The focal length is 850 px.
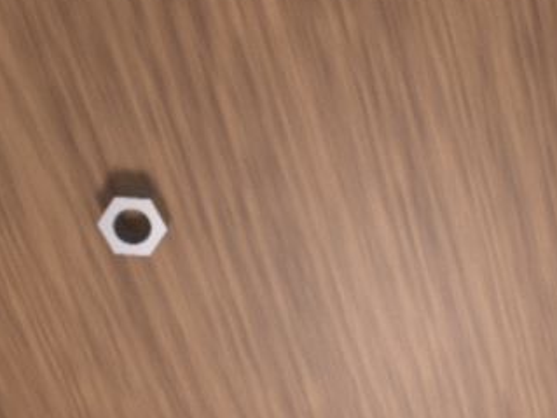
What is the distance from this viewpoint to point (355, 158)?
1.188 feet

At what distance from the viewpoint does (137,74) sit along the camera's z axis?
353 millimetres

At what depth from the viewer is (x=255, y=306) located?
38.9 cm

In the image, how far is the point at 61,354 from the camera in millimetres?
402

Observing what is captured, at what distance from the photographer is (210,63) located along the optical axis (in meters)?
0.350

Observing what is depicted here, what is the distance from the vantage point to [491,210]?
0.368m

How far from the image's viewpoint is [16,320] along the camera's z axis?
396mm

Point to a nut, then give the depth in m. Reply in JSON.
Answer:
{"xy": [131, 238], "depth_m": 0.371}
